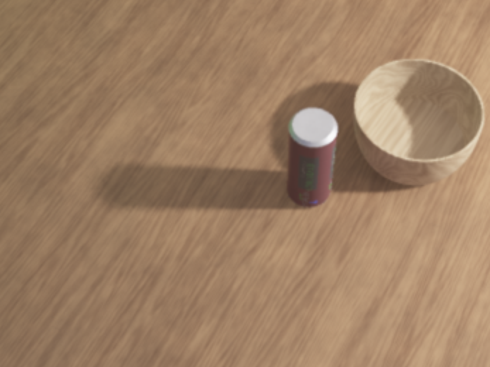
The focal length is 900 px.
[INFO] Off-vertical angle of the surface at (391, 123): 90 deg
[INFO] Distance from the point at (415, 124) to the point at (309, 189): 7.4 inches
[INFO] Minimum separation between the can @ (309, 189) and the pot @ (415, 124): 1.8 inches
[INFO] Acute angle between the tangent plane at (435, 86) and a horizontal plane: 80 deg
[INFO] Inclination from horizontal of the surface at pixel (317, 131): 0 deg
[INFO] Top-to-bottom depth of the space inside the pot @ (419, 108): 2.5 inches
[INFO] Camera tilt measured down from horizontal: 57 deg
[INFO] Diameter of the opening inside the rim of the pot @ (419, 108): 5.9 inches
